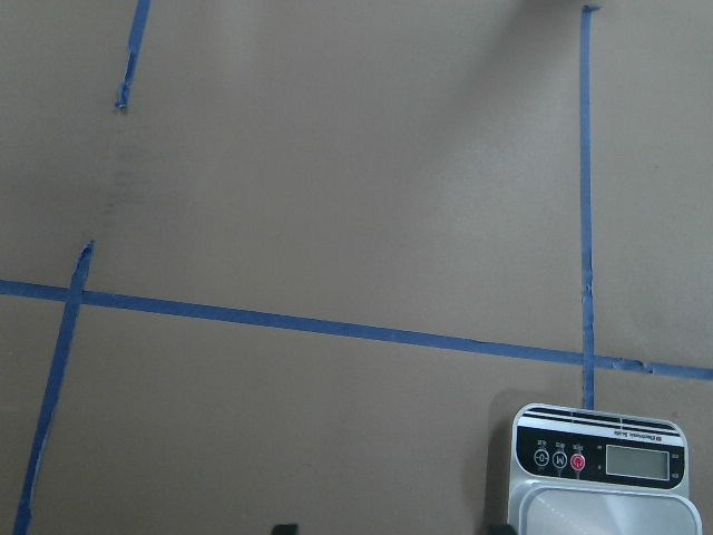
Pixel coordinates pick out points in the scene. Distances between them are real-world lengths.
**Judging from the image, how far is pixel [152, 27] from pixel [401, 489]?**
41.3 cm

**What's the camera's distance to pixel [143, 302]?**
37.5 cm

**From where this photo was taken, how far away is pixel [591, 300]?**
44.0 cm

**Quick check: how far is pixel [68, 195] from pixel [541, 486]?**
40.4 cm

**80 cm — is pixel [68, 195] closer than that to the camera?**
yep

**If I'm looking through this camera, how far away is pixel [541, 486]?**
37.0 cm

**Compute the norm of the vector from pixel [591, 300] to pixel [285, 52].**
33.3 cm

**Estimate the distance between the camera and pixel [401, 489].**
38.0 cm

